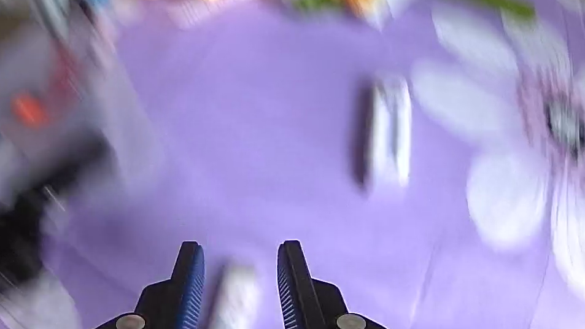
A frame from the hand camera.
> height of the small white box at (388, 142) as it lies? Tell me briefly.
I'd say 18 millimetres.
